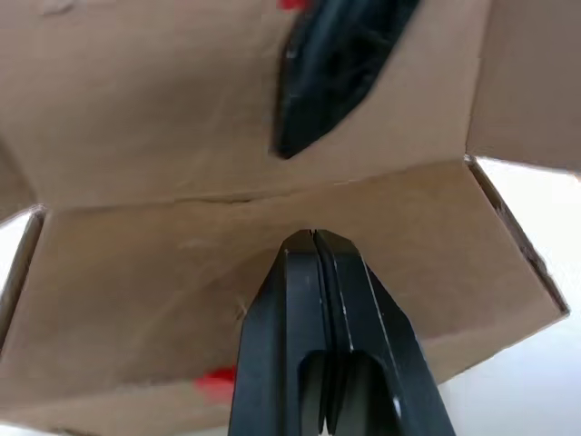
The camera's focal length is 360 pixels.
* **the spot at pixel <54, 360> to the spot at pixel <392, 51> dist (metres):** 0.117
* **depth to the spot at pixel <329, 419> (metres):** 0.065
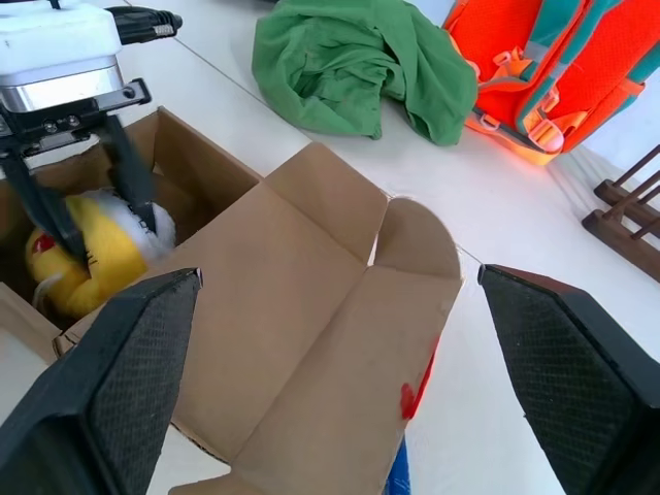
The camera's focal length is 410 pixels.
* **the spot at pixel <585, 123> to the spot at pixel <622, 225> dist (metres):** 0.146
* **depth to the spot at pixel <108, 80> (metres):** 0.176
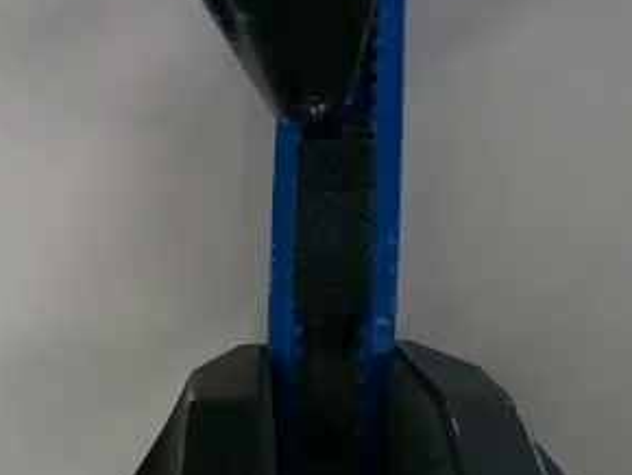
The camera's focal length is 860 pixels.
* **the spot at pixel <552, 3> to the spot at pixel <110, 260> dist (metres):** 0.066
* **depth to the spot at pixel <591, 184> (metres):** 0.108
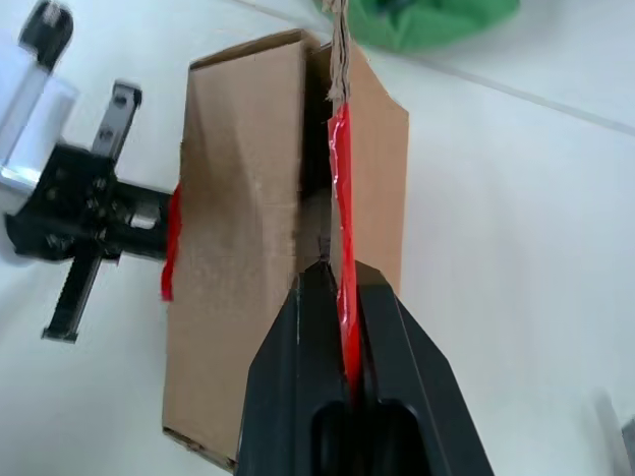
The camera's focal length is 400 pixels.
* **the spot at pixel <167, 283> to the spot at pixel <189, 108> dist (metres):** 0.066
* **depth to the spot at pixel <61, 32> (metres):** 0.134
